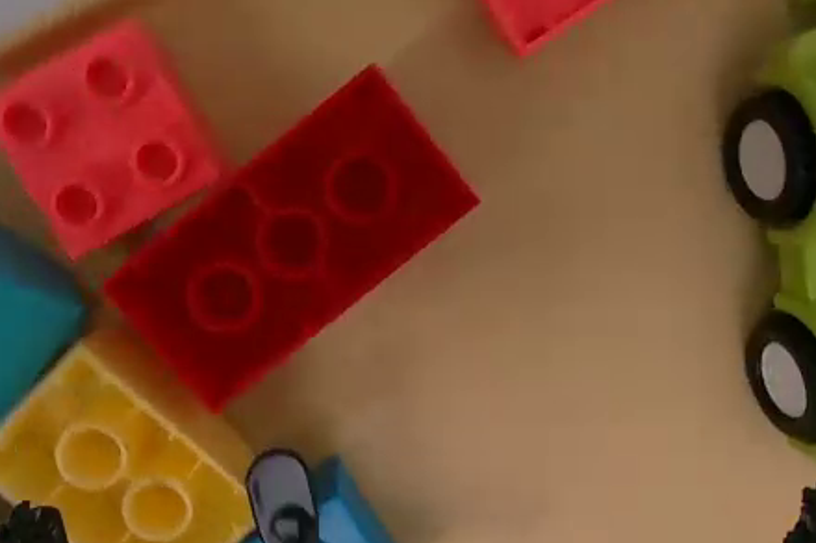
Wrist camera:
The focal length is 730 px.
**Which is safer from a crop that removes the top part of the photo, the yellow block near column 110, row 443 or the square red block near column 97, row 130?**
the yellow block

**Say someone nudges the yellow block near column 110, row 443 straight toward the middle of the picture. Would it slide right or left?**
right

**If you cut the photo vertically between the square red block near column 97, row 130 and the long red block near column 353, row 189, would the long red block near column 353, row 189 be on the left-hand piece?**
no

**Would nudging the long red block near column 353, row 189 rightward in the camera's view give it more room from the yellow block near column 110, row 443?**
yes

